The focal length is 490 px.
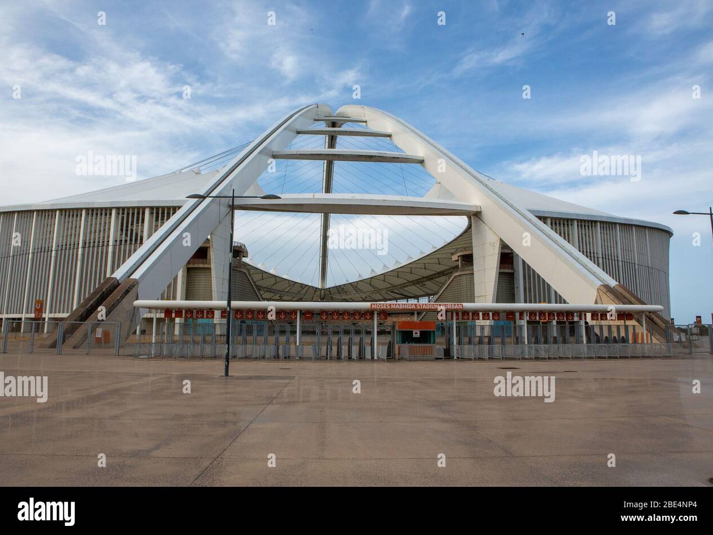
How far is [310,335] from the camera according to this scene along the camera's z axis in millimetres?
37050

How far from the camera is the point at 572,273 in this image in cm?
2860

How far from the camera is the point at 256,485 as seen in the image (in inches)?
183

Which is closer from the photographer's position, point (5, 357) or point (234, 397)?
point (234, 397)

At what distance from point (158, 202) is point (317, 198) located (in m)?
14.7

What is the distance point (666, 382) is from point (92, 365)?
18.5 metres

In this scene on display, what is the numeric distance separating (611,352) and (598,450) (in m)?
21.8

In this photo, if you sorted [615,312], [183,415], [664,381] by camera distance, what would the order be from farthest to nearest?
[615,312], [664,381], [183,415]

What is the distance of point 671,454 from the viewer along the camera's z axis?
228 inches

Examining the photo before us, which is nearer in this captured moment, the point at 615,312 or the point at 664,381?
the point at 664,381

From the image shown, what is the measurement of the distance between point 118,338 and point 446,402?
61.1 feet

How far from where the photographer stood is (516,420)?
8.09 meters

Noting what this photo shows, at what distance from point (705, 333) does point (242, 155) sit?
152 ft

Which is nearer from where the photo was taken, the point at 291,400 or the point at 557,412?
the point at 557,412

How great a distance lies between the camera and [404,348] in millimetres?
25271

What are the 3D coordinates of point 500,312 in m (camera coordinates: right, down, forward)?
(7.66, 2.39, 26.26)

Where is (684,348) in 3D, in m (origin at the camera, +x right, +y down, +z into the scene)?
(18.56, 4.56, 27.99)

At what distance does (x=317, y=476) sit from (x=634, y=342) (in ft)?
88.7

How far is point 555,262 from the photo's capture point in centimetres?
2959

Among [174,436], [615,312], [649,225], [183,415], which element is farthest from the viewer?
[649,225]

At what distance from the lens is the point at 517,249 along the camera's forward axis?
32.8 metres

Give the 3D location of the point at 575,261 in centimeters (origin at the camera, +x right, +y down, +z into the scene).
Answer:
(1317, -36, 2973)

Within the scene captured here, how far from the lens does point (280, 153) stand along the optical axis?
40426 mm
